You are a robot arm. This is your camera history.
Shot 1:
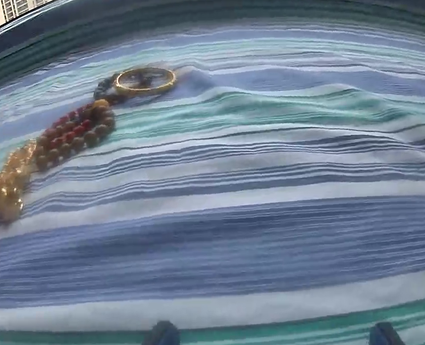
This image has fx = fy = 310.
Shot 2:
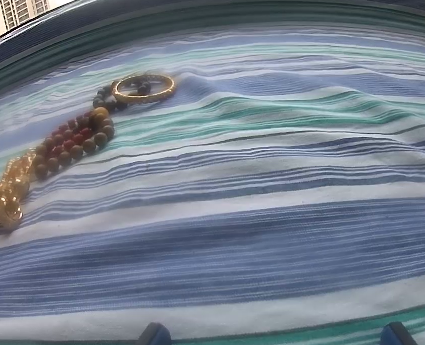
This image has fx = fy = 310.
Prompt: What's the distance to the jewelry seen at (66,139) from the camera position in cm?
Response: Depth: 26cm.

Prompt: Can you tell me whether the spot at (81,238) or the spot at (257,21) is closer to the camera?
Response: The nearer one is the spot at (81,238).

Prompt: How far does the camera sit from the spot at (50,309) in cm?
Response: I'd estimate 13cm.

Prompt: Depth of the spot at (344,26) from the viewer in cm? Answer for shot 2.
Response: Maybe 52cm.

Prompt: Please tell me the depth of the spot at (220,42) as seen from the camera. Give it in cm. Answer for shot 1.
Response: Somewhere near 43cm.

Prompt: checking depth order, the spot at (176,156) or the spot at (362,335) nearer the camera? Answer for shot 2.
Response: the spot at (362,335)

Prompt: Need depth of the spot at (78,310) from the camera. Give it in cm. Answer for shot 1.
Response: Roughly 13cm.

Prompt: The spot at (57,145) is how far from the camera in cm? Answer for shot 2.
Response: About 26cm from the camera.

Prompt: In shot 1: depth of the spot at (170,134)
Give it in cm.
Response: Somewhere near 23cm.

